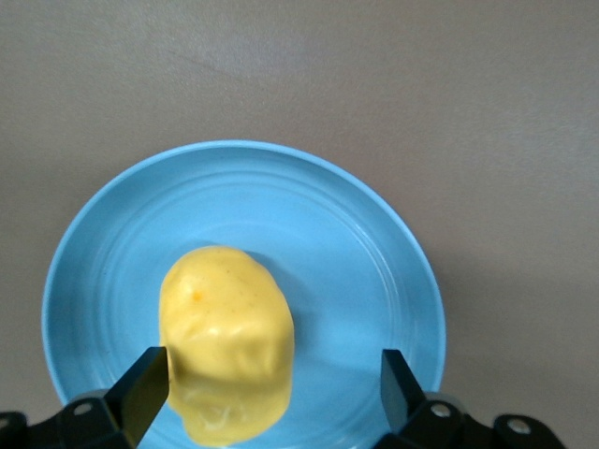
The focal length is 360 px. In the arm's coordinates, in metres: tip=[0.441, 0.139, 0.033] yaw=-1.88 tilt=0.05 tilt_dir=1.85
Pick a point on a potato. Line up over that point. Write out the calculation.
Potato: pixel (227, 348)
Going straight down, the gripper lands at: (278, 357)
Offset right in the image ≈ -0.019 m
Offset up in the image ≈ 0.011 m
Image right, in the arm's axes = (cos(yaw), sin(yaw)) = (cos(-1.88), sin(-1.88)) = (-0.304, -0.953)
Image up, in the arm's axes = (-sin(yaw), cos(yaw)) = (0.953, -0.304)
Move = offset right × image right + offset up × image up = -0.019 × (-0.304, -0.953) + 0.011 × (0.953, -0.304) = (0.016, 0.015) m
Target = tip + move = (0.441, 0.139) + (0.016, 0.015) = (0.457, 0.154) m
Length of the move = √(0.016² + 0.015²) = 0.022 m
Lined up before moving (within 0.02 m)? 0.022 ≥ 0.02, so no
